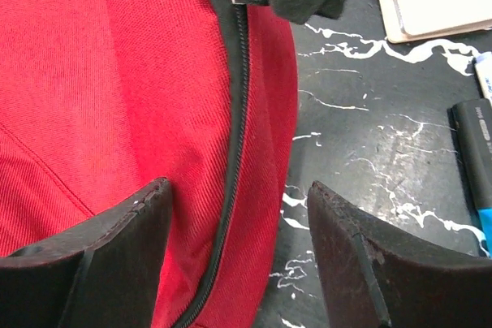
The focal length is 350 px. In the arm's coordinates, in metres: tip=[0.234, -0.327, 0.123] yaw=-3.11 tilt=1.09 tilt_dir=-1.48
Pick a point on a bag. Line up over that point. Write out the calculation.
Bag: at (100, 81)
Going straight down, the gripper lands at: (238, 187)
Error right in the picture ≈ -0.087 m
Error up in the picture ≈ 0.066 m
Picture right, in the arm's axes = (cos(yaw), sin(yaw)) = (cos(-3.11), sin(-3.11)) = (-1.000, -0.032)
Picture up, in the arm's axes = (-sin(yaw), cos(yaw)) = (0.032, -1.000)
Move = error right · picture right + error up · picture up = -0.087 · (-1.000, -0.032) + 0.066 · (0.032, -1.000) = (0.089, -0.063) m
Goal = tip + move = (0.234, -0.327) + (0.089, -0.063) = (0.323, -0.390) m
Distance to move = √(0.089² + (-0.063)²) = 0.109 m
Lined up to begin with (within 0.02 m)? 0.109 ≥ 0.02, so no
